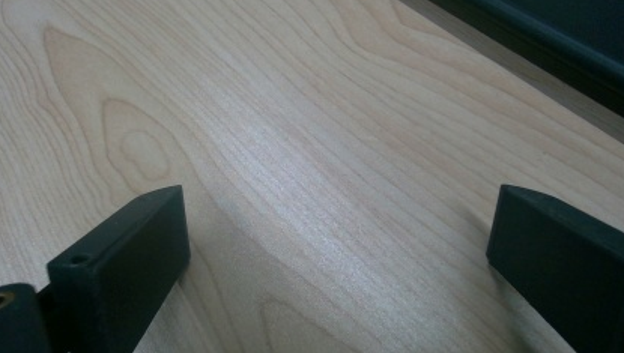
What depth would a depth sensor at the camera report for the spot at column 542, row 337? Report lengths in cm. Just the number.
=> 8.6
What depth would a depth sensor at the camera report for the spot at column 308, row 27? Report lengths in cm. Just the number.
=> 15.1
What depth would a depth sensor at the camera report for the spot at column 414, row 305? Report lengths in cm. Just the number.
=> 9.7
